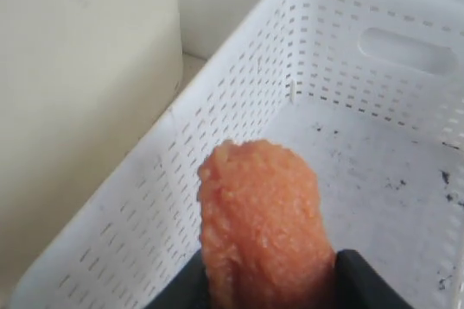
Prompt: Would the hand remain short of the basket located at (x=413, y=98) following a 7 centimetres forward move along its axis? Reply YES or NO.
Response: YES

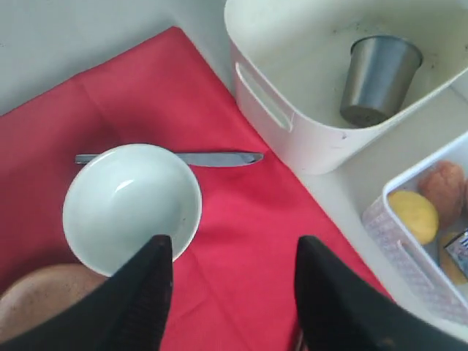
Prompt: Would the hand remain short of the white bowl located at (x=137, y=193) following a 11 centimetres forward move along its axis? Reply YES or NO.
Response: YES

